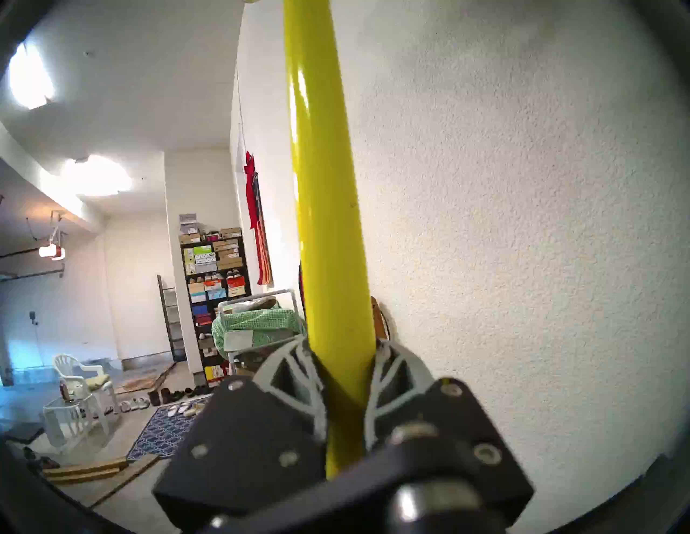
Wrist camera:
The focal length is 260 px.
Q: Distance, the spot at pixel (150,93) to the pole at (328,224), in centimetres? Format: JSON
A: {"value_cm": 336}
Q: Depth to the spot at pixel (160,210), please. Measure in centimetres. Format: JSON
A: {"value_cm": 515}
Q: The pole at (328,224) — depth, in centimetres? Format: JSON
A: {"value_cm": 9}
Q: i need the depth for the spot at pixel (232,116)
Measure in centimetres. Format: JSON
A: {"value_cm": 285}
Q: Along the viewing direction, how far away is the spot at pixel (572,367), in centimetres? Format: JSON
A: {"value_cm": 21}
